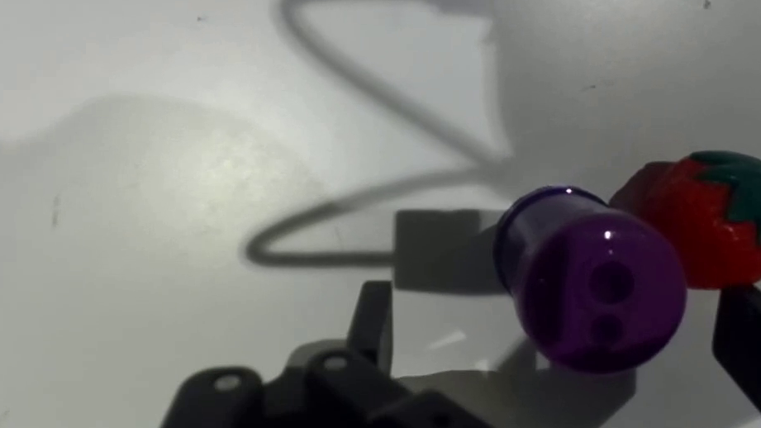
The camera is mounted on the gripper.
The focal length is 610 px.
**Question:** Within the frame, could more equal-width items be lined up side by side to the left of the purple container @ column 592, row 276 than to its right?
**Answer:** yes

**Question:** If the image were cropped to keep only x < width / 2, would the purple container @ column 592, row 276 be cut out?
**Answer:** yes

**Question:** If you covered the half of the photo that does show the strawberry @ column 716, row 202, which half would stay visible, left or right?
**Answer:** left

